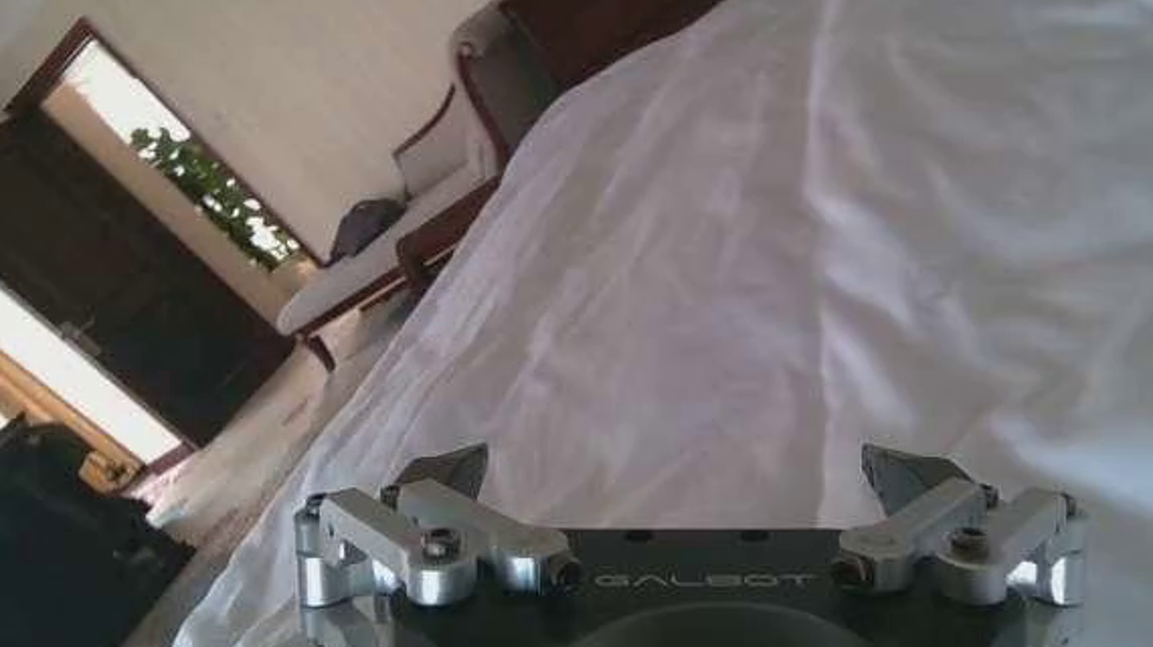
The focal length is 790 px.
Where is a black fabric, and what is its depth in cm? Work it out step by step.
Position in the image: (371, 217)
Edges: (332, 250), (391, 200)
Span in pixels = √((391 - 332)² + (250 - 200)²) = 77 px
Physical span ≈ 39.5 cm
Distance = focal length · physical span / span in pixels = 790 · 39.5 / 77 = 405.3 cm
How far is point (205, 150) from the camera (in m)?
4.309
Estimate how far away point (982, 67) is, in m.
0.585
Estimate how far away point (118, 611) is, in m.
2.941
